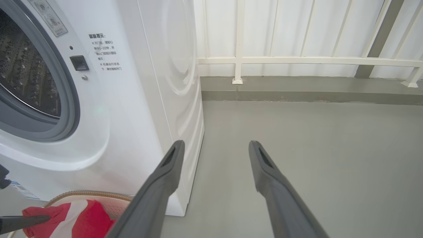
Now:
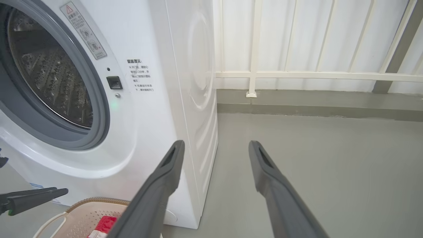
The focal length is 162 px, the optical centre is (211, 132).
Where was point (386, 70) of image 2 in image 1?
[368, 55]
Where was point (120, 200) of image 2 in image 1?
[101, 192]
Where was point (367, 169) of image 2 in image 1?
[348, 151]
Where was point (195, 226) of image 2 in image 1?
[182, 214]
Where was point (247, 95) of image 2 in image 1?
[233, 82]
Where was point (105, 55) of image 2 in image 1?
[66, 31]
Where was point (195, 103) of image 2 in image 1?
[174, 87]
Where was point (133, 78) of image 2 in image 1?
[98, 56]
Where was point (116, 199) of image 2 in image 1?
[97, 191]
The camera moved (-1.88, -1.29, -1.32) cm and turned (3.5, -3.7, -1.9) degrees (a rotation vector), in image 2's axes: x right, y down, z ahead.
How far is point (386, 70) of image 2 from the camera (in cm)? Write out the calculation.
Same point in image 1: (368, 55)
Lens distortion: too large to triangulate
Depth by eye ≈ 105.2 cm
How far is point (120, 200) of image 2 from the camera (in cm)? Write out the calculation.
Same point in image 1: (101, 192)
Lens distortion: small
Without the rotation = (101, 192) rotated by (-3.5, 3.7, 1.9) degrees = (111, 197)
Shift in x = 111 - 120 = -9 px, too small to triangulate
Depth by eye ≈ 47.3 cm
